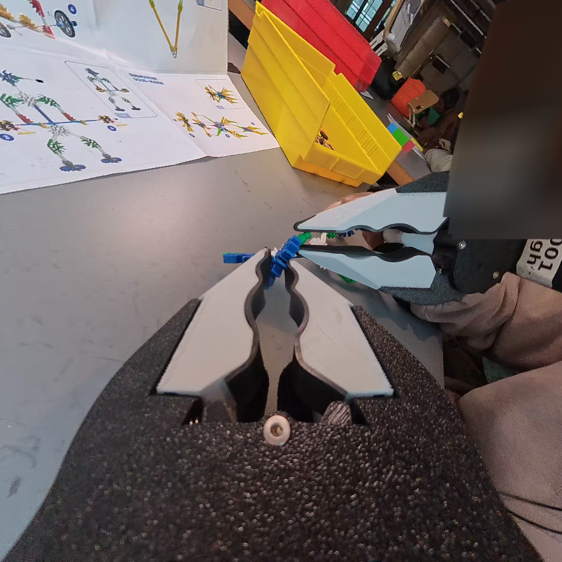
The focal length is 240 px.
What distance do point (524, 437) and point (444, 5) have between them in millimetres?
6913

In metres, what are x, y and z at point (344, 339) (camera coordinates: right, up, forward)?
(0.021, -0.020, 0.080)

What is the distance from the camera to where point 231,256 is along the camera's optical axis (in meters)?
0.173

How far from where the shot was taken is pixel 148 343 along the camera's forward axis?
0.255 feet

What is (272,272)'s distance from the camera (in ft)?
0.471

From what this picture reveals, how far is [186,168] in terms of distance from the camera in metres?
0.244

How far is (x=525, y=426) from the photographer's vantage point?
200mm

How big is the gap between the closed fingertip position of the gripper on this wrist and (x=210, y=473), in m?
0.120

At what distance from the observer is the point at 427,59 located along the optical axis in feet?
13.711

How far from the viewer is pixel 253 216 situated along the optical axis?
26.5 cm

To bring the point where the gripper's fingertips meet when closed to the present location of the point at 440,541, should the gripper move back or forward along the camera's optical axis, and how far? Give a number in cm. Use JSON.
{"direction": "back", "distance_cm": 11.4}

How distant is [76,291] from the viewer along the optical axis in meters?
0.138

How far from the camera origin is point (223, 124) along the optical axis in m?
0.332

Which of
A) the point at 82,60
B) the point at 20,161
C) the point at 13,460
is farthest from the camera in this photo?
the point at 82,60

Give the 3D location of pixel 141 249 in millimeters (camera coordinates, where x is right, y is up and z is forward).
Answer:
(-102, 23, 173)

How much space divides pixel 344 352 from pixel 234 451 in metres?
0.042

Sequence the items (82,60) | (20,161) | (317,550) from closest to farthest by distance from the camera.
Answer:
(317,550) < (20,161) < (82,60)

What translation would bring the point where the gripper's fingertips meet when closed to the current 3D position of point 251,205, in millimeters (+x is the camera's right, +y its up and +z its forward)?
(-34, 72, 119)

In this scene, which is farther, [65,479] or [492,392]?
[492,392]

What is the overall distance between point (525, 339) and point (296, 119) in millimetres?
416

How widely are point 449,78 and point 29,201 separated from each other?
6.003 m

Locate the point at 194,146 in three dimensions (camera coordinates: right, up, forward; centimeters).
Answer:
(-9.8, 15.2, 26.8)

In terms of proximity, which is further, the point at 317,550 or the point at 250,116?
the point at 250,116

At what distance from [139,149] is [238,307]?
8.70 inches

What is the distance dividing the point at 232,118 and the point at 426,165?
78.4 cm

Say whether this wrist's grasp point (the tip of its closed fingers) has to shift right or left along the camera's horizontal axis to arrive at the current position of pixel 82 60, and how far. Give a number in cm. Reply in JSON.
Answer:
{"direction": "left", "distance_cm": 20.3}

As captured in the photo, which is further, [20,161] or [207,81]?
[207,81]
